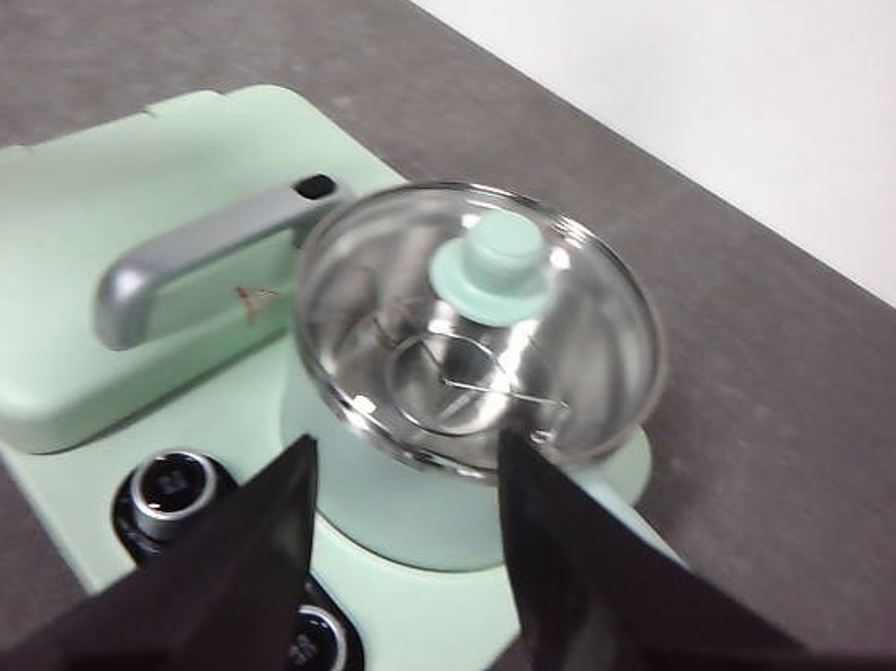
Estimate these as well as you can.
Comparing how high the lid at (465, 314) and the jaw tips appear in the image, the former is higher.
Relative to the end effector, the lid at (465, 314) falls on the right.
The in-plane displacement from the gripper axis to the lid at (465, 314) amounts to 0.023 m right and 0.040 m down.
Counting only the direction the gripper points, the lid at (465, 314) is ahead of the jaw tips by 0.152 m.
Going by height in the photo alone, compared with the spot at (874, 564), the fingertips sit higher.
